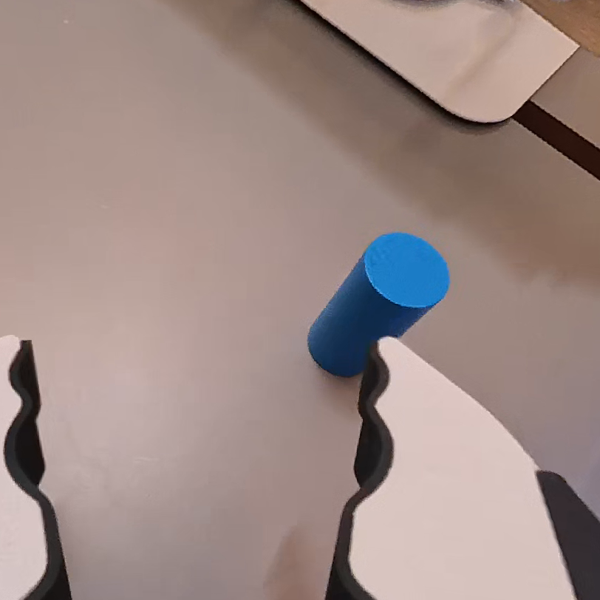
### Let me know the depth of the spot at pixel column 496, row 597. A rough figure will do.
0.07 m

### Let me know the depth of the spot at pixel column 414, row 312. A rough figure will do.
0.21 m

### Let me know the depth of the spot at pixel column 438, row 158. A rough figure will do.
0.33 m

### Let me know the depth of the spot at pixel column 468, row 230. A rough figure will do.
0.31 m

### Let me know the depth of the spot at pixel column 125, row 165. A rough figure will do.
0.27 m

